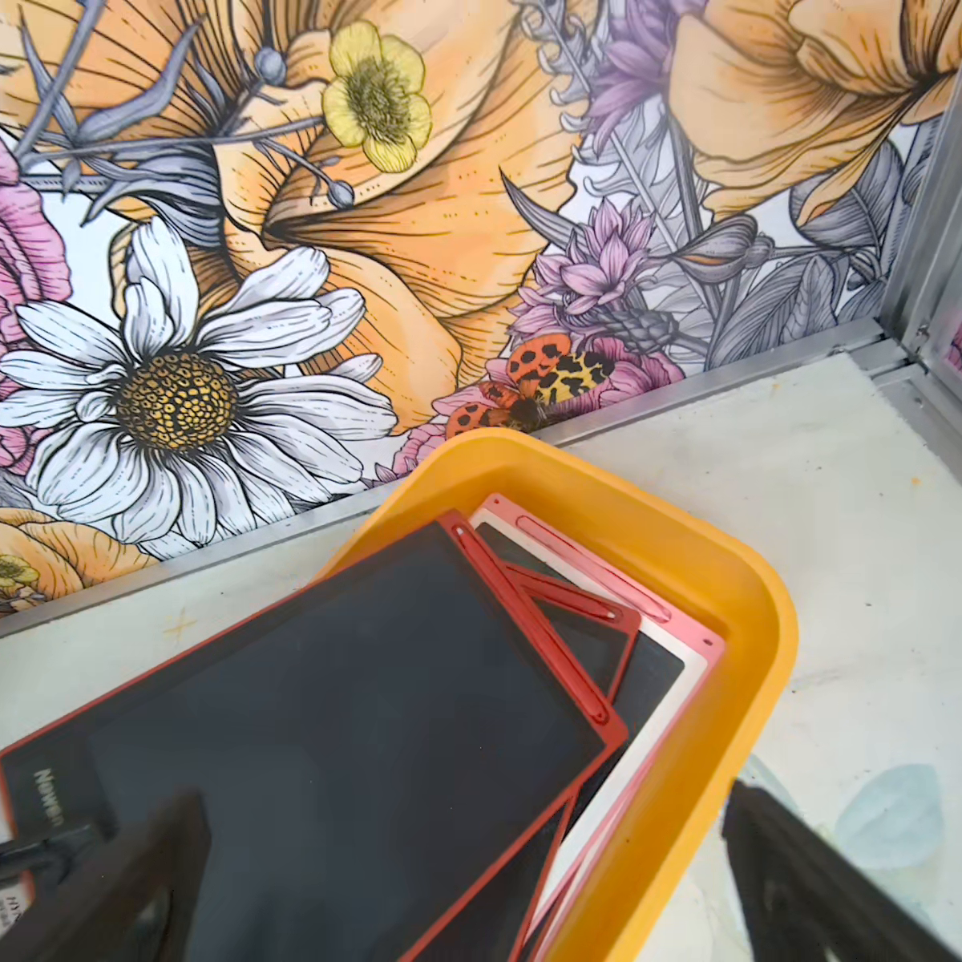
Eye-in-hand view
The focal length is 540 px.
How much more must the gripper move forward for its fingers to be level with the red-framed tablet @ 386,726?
4.3in

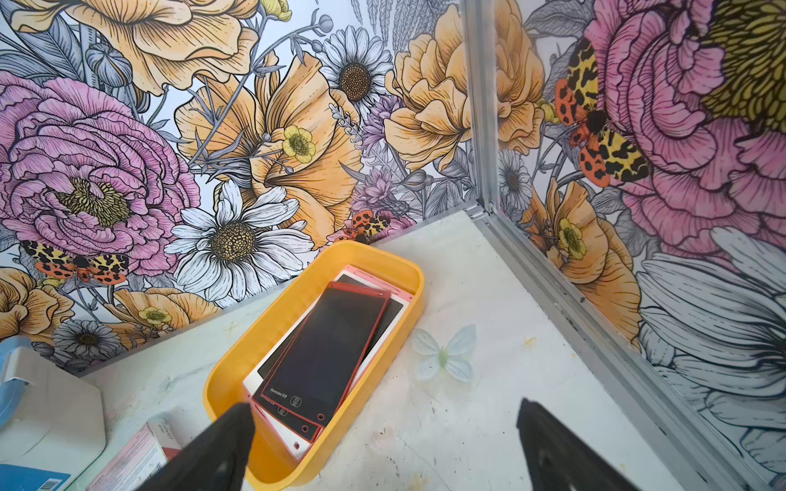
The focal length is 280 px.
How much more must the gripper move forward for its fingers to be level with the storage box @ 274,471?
5.3in

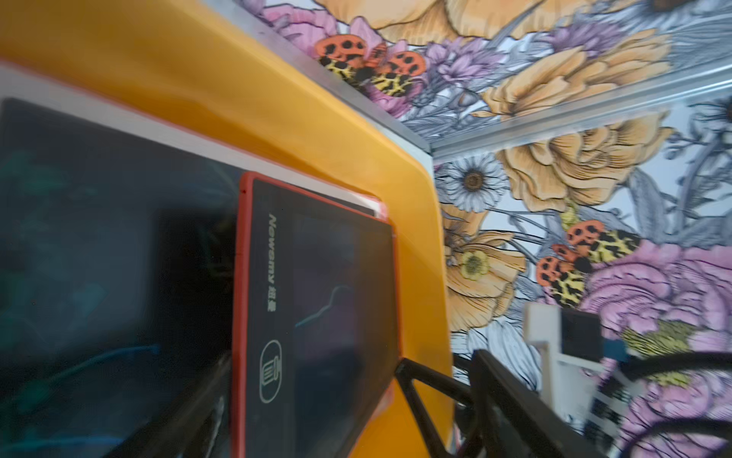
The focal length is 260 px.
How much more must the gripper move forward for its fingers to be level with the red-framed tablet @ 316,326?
1.5in

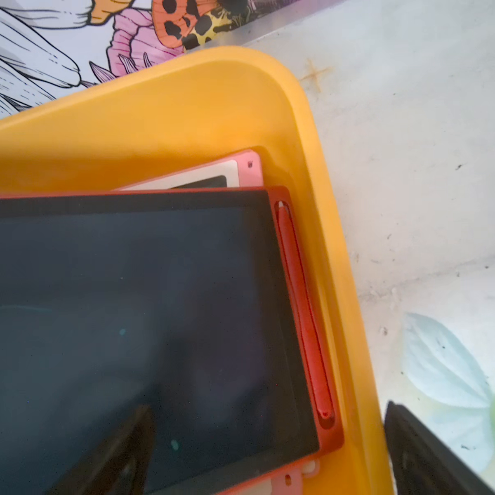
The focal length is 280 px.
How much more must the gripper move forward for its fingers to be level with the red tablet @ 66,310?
1.5in

